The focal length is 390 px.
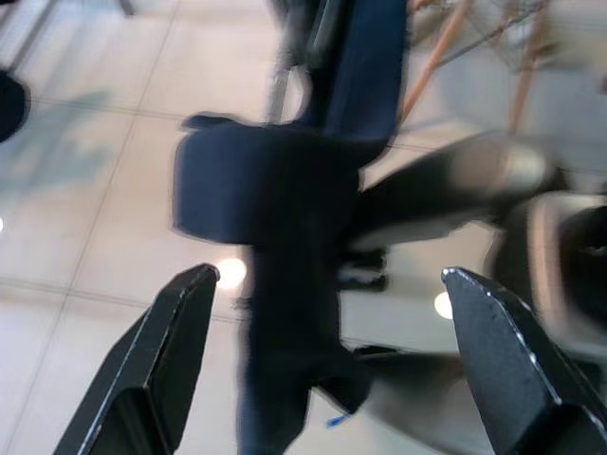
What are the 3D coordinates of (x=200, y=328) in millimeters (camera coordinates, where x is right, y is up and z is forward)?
(-27, -26, 98)

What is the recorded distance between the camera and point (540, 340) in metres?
0.07

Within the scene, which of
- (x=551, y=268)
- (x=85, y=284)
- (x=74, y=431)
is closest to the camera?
(x=74, y=431)

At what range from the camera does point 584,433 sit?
0.219ft

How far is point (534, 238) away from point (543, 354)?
0.25 metres

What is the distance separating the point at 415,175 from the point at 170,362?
39.0 cm

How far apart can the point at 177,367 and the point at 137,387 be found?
1.4 cm

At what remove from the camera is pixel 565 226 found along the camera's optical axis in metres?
0.27

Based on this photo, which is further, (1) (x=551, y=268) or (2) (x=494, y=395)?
(1) (x=551, y=268)

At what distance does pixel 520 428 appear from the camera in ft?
0.24

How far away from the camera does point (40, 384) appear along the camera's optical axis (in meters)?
0.91

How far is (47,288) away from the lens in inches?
38.67

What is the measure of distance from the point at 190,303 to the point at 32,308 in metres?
1.12

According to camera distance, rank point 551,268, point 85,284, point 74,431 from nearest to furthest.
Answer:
1. point 74,431
2. point 551,268
3. point 85,284

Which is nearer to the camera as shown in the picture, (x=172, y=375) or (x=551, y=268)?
(x=172, y=375)

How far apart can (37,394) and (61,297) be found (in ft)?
0.74

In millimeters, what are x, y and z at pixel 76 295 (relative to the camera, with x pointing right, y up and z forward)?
(-584, -174, 972)

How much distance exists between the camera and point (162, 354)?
7.3 centimetres

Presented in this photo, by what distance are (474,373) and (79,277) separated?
1.10 metres

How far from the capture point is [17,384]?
0.91 m

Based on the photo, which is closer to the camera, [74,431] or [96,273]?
[74,431]

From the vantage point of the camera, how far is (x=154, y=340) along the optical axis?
0.244 ft

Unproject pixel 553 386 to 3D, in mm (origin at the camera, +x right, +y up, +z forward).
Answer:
(43, -28, 66)
